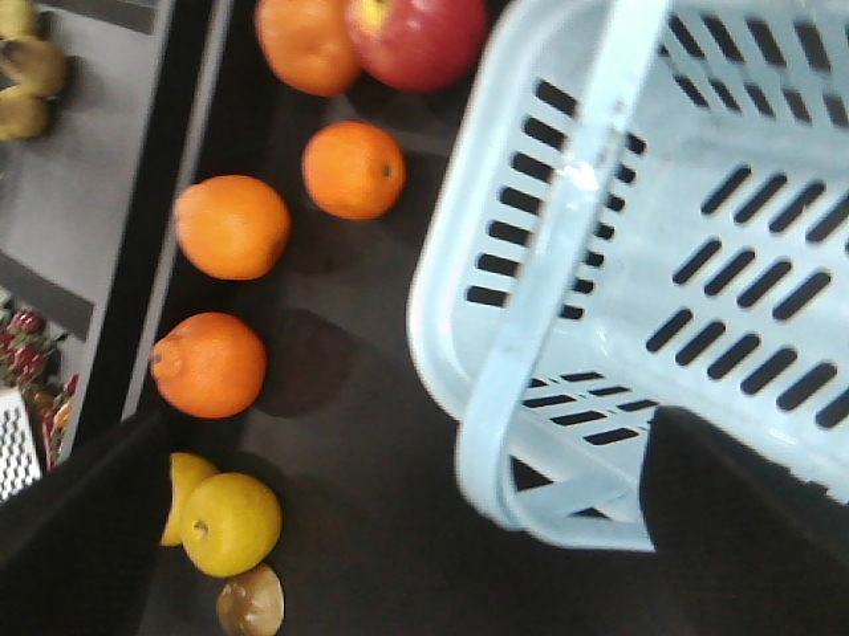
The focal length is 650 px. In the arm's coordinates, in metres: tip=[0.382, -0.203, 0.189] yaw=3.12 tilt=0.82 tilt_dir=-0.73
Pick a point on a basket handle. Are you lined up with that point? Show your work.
Basket handle: pixel (518, 354)
Spot straight below the gripper: (521, 438)
Gap right in the image ~ 0.001 m
Gap up in the image ~ 0.019 m
Image right, in the arm's axes = (cos(yaw), sin(yaw)) = (cos(3.12), sin(3.12)) = (-1.000, 0.022)
Image up, in the arm's axes = (-sin(yaw), cos(yaw)) = (-0.022, -1.000)
Move = gap right * image right + gap up * image up = 0.001 * (-1.000, 0.022) + 0.019 * (-0.022, -1.000) = (-0.001, -0.019) m
Goal = tip + move = (0.382, -0.203) + (-0.001, -0.019) = (0.381, -0.222) m
Distance to move = sqrt((-0.001)**2 + (-0.019)**2) = 0.019 m
Lined up (within 0.02 m)? 0.019 < 0.02, so yes
